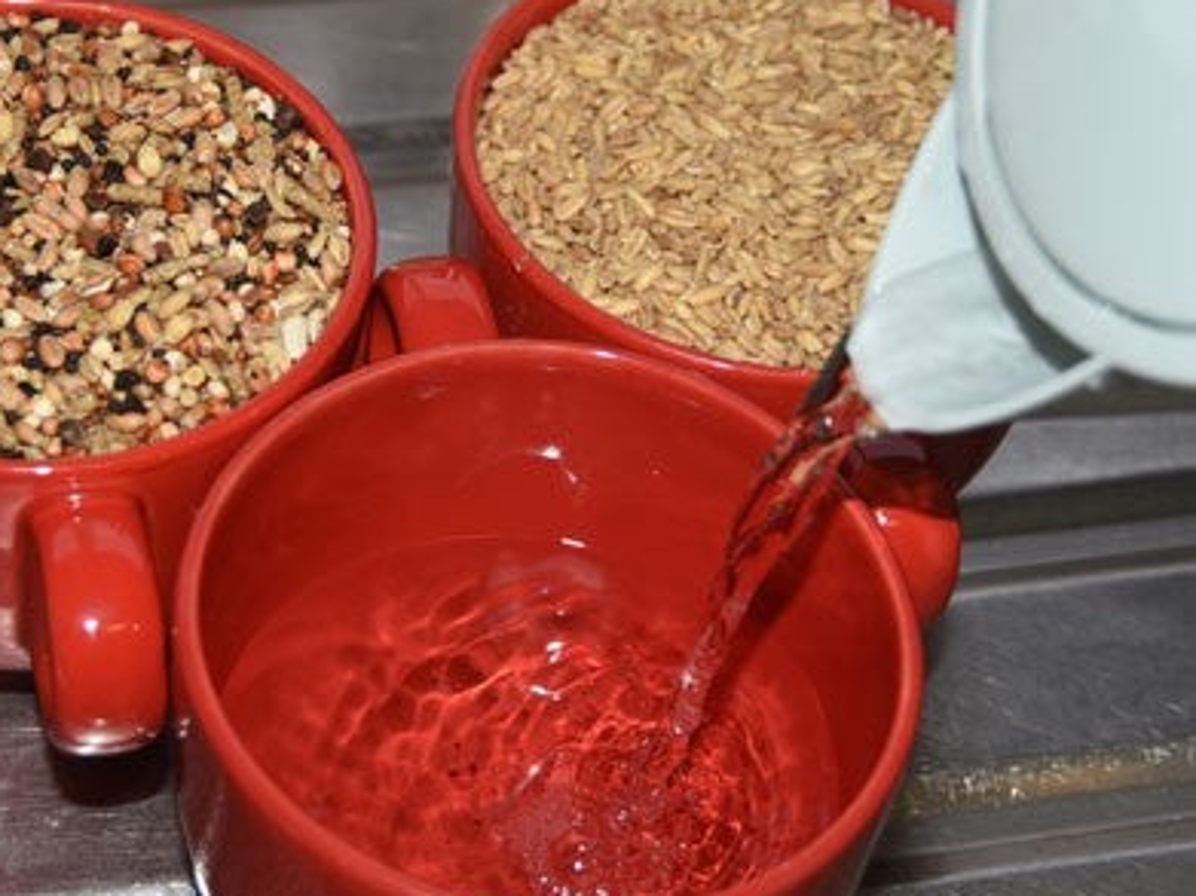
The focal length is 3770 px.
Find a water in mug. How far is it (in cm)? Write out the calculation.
Pixel: (549, 710)
Endpoints: (243, 729), (818, 698)
Apparent span = √((818 − 243)² + (729 − 698)²) = 576 px
Real span ≈ 9.5 cm
Depth = focal length × real span ÷ apparent span = 3770 × 9.5 ÷ 576 = 62.2 cm
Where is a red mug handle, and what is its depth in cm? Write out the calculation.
Pixel: (96, 625)
Endpoints: (81, 493), (108, 753)
Apparent span = √((108 − 81)² + (753 − 493)²) = 261 px
Real span ≈ 3.9 cm
Depth = focal length × real span ÷ apparent span = 3770 × 3.9 ÷ 261 = 56.3 cm
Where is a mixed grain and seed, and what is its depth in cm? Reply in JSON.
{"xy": [26, 233], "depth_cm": 63.7}
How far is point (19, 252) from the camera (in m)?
0.635
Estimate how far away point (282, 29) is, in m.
0.775
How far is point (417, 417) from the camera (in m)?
0.611
